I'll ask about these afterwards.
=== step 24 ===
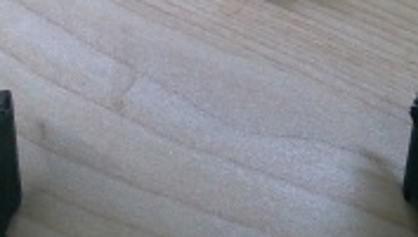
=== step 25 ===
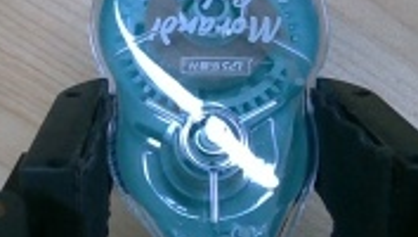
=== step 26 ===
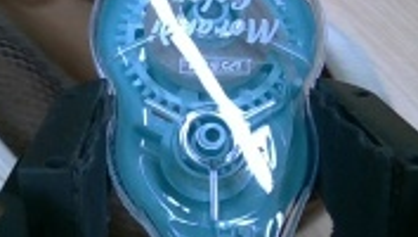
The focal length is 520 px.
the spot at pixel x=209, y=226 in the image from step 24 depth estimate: 0.102 m
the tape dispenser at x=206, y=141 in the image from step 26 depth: 0.090 m
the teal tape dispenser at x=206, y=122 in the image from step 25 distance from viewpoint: 0.087 m
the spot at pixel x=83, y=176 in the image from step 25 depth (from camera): 0.071 m
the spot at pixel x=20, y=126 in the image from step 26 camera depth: 0.187 m
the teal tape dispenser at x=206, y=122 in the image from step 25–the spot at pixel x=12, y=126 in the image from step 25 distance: 0.070 m
